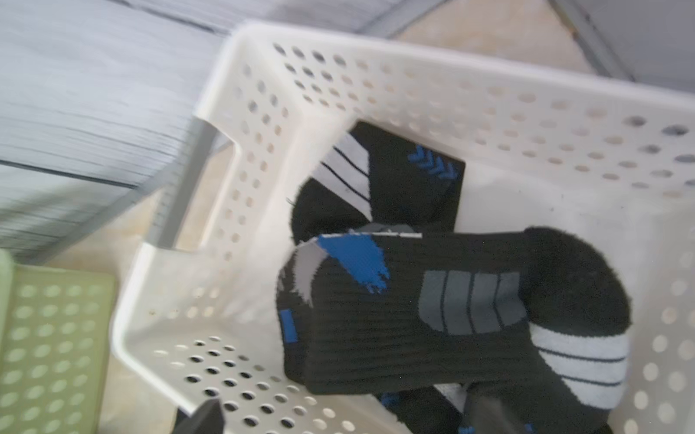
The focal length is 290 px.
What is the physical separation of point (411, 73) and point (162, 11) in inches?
6.94

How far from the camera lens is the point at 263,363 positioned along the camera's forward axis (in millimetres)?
214

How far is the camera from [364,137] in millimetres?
210

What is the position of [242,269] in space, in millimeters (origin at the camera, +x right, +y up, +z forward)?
(-89, -42, 247)

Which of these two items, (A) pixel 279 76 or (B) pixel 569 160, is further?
(A) pixel 279 76

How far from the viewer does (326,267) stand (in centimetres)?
16.9

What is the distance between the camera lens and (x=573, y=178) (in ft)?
0.586

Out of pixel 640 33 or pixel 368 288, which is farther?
pixel 640 33

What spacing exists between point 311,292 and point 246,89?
0.432 ft

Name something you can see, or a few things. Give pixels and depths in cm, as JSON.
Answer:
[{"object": "white basket", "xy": [391, 84], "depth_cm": 17.6}]

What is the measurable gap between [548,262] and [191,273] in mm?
220

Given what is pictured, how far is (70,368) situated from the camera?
24.4 centimetres

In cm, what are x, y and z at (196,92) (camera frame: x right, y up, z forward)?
(-13.2, 10.0, 26.6)

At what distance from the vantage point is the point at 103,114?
25.5cm

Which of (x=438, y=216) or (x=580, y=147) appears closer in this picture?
(x=580, y=147)

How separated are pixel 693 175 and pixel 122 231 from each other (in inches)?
16.77

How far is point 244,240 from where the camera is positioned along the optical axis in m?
0.240

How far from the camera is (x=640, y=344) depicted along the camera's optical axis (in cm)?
16.0
